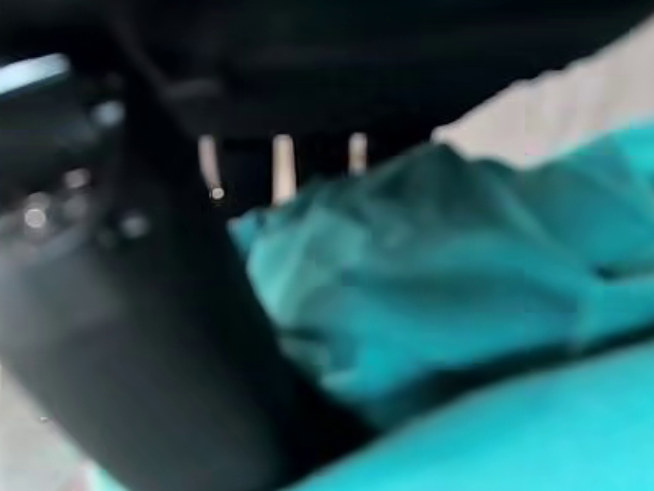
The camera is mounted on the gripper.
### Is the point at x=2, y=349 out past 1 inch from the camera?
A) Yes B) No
A

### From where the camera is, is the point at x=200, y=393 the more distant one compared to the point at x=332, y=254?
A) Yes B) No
B

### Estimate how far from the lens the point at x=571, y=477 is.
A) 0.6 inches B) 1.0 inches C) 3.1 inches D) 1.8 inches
C

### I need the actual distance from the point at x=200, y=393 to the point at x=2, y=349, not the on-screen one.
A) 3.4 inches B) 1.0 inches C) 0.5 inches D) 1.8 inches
B

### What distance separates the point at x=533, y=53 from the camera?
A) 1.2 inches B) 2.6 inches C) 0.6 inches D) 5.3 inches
B

